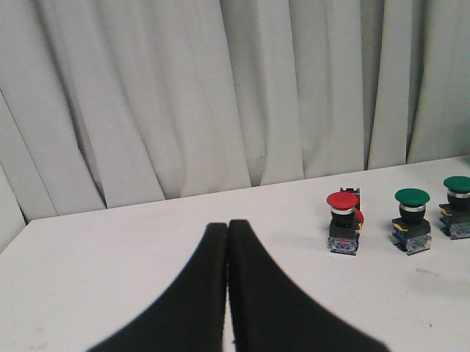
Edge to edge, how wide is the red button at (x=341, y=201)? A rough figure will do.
0.04 m
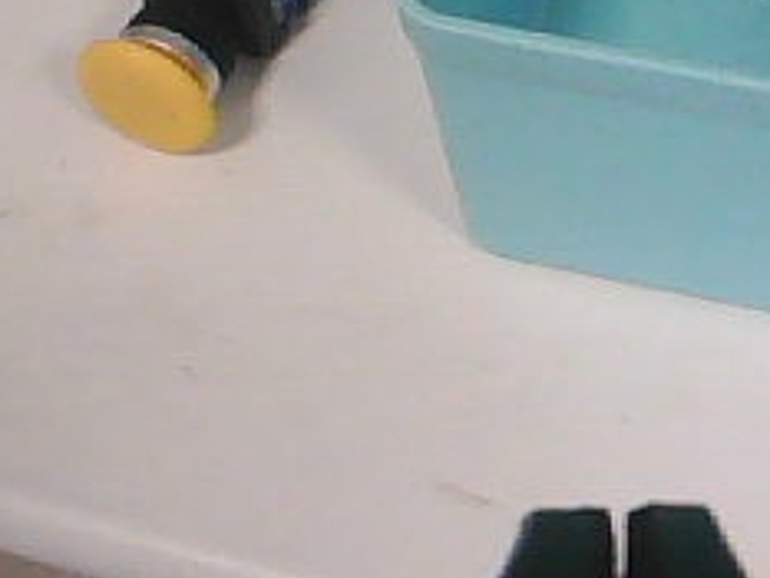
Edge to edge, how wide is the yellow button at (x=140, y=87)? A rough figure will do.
0.04 m
